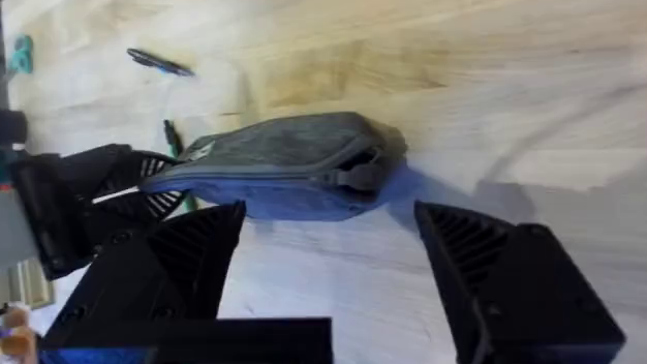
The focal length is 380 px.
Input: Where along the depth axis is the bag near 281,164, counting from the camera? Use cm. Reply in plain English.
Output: That's 25.7 centimetres.
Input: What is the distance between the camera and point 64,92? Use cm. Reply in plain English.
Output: Maybe 67.8 centimetres.
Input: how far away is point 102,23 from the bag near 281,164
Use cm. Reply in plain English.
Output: Looks like 49.2 centimetres.
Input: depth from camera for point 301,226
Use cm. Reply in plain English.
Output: Estimated at 35.6 centimetres.
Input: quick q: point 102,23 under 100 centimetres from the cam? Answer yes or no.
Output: Yes.
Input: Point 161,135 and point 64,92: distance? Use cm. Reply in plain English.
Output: Just about 33.0 centimetres.
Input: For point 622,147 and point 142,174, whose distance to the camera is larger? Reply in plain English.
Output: Point 142,174 is farther.
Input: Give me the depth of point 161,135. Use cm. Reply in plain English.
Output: It's roughly 49.2 centimetres from the lens.
